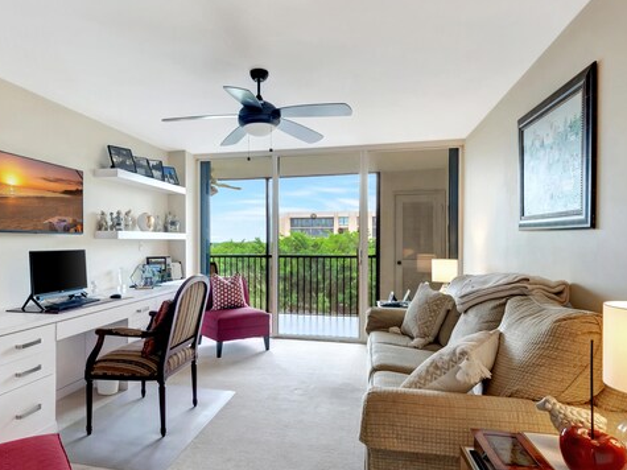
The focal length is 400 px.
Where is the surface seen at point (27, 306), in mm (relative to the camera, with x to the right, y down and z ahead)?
(-2053, 515, 2683)

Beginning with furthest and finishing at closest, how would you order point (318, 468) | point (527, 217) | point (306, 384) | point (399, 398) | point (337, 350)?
point (337, 350), point (306, 384), point (527, 217), point (318, 468), point (399, 398)

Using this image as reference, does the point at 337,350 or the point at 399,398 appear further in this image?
the point at 337,350

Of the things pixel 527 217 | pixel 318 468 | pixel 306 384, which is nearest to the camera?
pixel 318 468

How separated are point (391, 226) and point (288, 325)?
6.15 ft

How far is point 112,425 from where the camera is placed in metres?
2.55

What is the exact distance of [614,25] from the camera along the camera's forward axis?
186 centimetres

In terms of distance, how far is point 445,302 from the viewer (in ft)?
10.1

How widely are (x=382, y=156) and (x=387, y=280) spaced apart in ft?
5.00

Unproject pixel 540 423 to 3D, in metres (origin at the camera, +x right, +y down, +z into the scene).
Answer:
(0.81, 0.68, 1.51)

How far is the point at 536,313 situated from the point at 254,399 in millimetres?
2125

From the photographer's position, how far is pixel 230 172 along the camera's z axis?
5363mm

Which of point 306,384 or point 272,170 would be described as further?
point 272,170

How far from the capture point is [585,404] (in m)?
1.57

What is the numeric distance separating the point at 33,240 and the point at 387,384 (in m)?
2.76

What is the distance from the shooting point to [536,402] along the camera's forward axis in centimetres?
157

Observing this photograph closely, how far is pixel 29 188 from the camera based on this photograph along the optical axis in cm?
280

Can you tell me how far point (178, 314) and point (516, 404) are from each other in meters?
1.90

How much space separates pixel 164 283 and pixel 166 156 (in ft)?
5.33

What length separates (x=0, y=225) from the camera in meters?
2.55

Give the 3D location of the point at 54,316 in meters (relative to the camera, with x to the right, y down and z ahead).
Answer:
(-1.68, 0.53, 2.45)

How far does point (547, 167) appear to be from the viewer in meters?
2.46

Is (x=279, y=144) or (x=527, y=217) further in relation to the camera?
(x=279, y=144)
